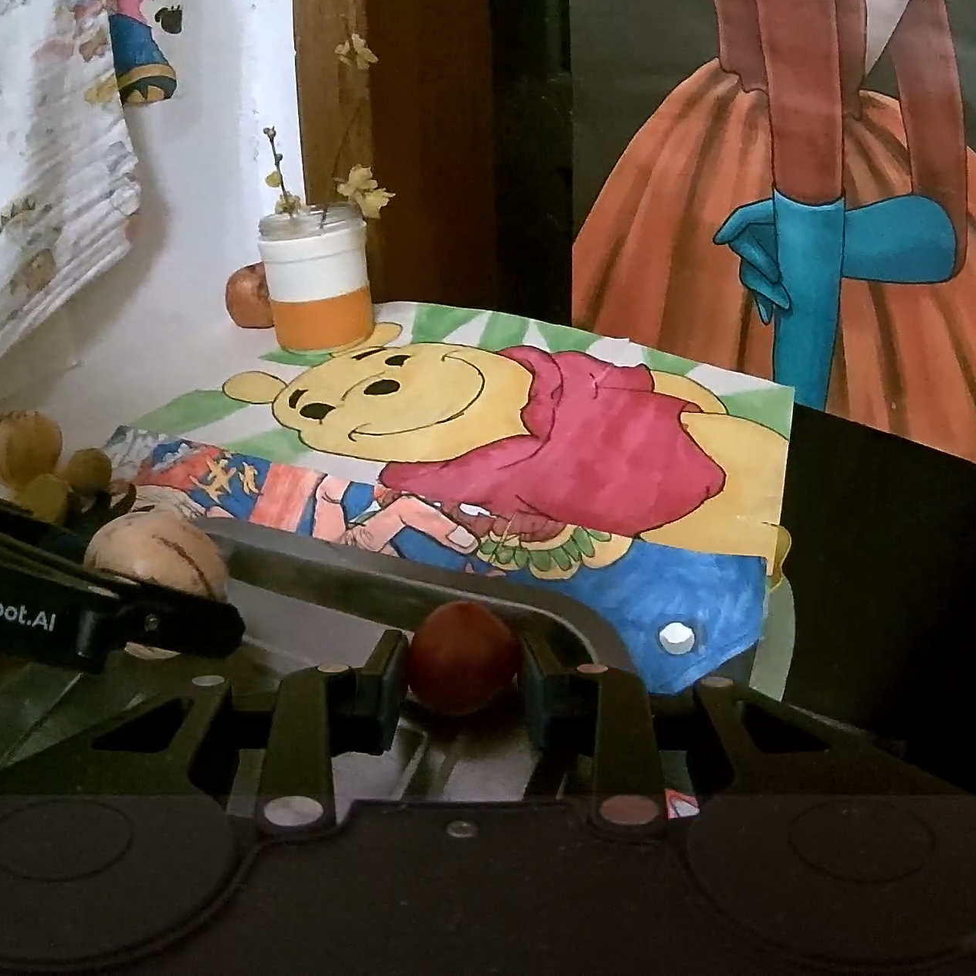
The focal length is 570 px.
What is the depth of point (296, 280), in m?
0.372
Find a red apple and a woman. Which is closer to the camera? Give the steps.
Red apple: at (466, 656), depth: about 13.7 cm
Woman: at (790, 224), depth: about 42.6 cm
Comparison: 13.7 < 42.6
Closer to the camera: red apple
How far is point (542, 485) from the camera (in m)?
0.262
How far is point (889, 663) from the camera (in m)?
0.592
